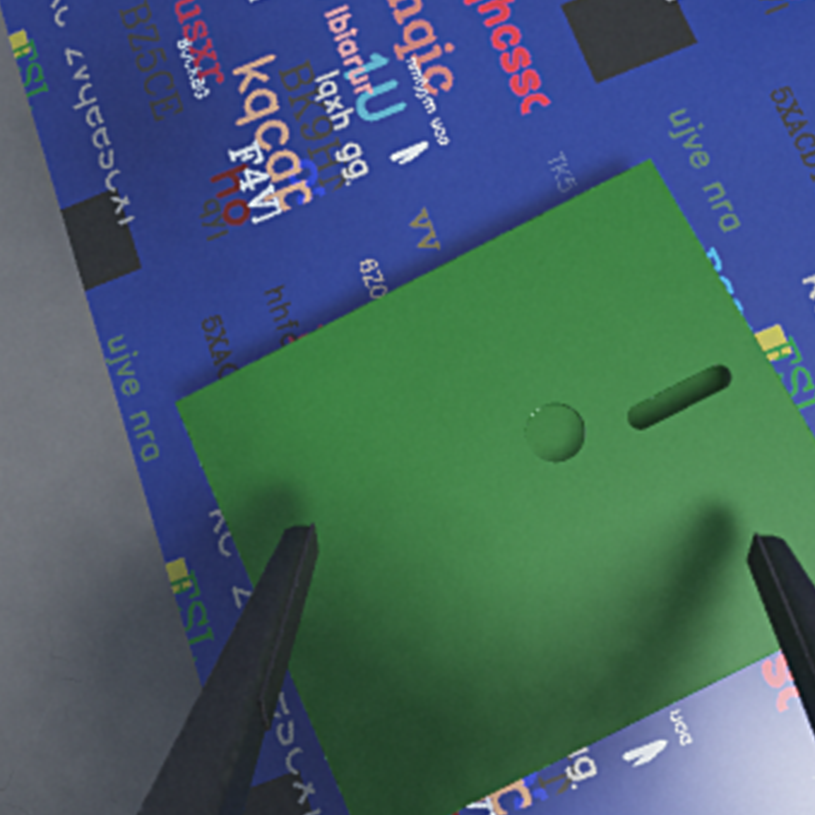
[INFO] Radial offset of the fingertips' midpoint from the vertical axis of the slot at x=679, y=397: 4.5 cm
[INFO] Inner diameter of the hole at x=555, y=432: 1.4 cm
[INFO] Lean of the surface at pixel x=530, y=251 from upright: 90°
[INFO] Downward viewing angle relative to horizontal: 77°
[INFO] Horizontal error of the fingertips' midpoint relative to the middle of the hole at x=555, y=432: 2.4 cm
